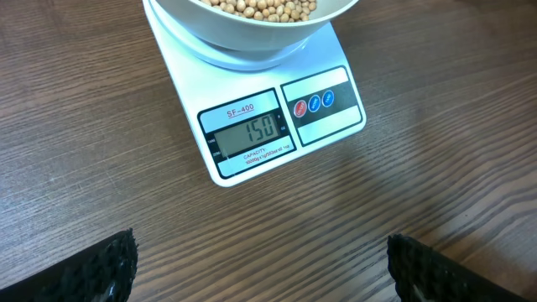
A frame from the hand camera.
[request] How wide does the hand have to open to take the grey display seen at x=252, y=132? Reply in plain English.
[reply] Measured across, the grey display seen at x=252, y=132 comes to 1.9 centimetres.
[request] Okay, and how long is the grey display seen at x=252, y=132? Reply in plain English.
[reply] In real life, the grey display seen at x=252, y=132 is about 5.0 centimetres long.
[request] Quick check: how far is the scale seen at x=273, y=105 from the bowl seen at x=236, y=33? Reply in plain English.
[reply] The scale seen at x=273, y=105 and the bowl seen at x=236, y=33 are 8.0 centimetres apart.
